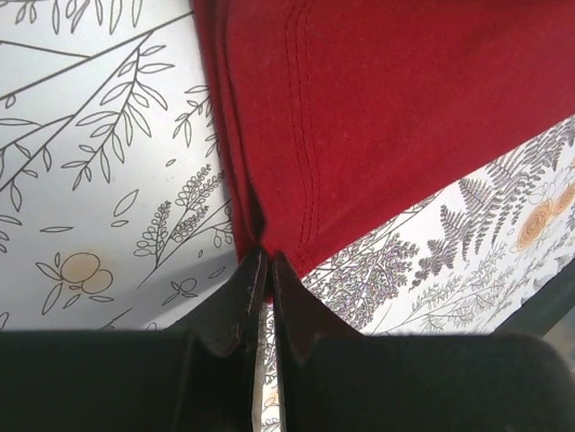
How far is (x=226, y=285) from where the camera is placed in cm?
10.5

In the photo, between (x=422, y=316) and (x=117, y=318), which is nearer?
(x=117, y=318)

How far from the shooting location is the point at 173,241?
0.128 m

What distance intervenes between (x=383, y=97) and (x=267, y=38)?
5.6cm

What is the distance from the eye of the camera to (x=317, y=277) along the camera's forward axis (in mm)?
182

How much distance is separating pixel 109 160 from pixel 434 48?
0.123 metres

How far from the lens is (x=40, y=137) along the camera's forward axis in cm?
9.3

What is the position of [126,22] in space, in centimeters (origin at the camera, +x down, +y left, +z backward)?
(-4.3, 3.6, -9.2)

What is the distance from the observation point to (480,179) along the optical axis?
23.0cm

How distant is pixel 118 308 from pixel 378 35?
12.0 centimetres

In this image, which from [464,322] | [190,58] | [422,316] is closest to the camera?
[190,58]

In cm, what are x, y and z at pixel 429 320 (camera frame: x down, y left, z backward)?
(6.8, -9.3, -28.0)

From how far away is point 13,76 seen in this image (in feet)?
0.276

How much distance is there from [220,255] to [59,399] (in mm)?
113

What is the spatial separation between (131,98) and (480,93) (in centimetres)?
15.0

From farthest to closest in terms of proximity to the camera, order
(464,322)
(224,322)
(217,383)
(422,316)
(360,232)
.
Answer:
1. (464,322)
2. (422,316)
3. (360,232)
4. (224,322)
5. (217,383)

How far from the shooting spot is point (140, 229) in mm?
120

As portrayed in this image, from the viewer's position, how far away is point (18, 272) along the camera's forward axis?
0.104m

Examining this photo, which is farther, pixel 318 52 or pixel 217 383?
pixel 318 52

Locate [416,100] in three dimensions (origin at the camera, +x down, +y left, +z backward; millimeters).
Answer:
(-44, -50, -164)

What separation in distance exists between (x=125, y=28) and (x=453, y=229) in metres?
0.200

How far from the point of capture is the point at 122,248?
0.390 feet

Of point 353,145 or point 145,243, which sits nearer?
point 145,243
